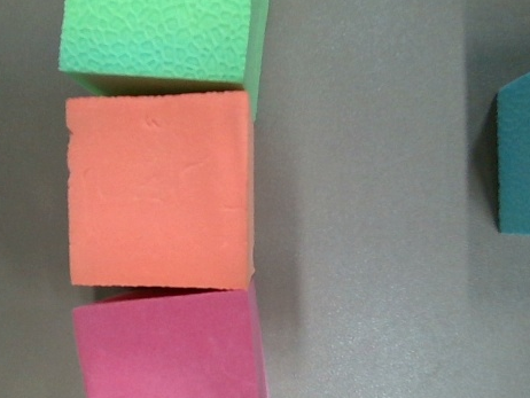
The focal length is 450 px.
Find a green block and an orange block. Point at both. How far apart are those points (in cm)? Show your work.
Green block: at (137, 36), depth: about 13.8 cm
Orange block: at (160, 188), depth: about 14.0 cm
Difference in the image plane: about 4.8 cm
Depth difference = 14.0 - 13.8 = 0.2 cm
Straight-line distance = sqrt(difference in the image plane^2 + depth difference^2) = sqrt(4.8^2 + 0.2^2) = 4.8 cm
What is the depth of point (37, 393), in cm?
21.3
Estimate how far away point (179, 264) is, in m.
0.140
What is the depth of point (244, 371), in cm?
13.8
